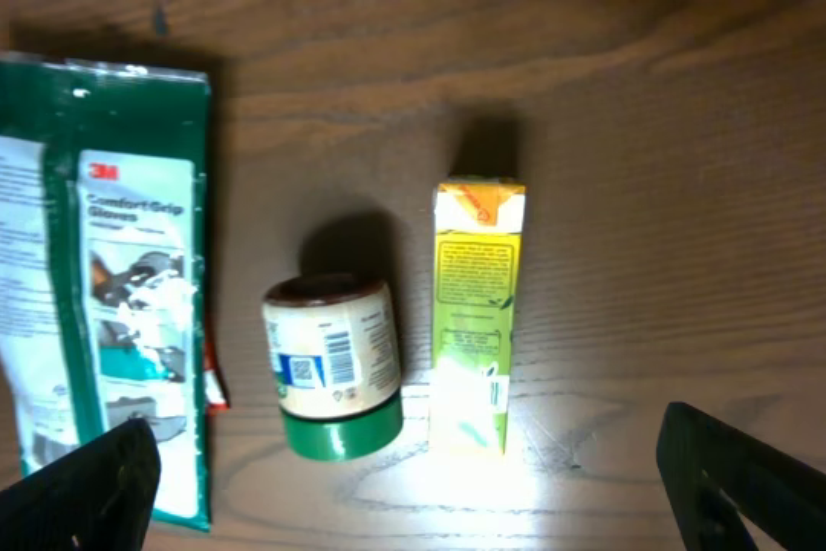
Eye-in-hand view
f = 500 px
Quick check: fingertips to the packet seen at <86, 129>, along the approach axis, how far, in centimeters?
Approximately 19.2 cm.

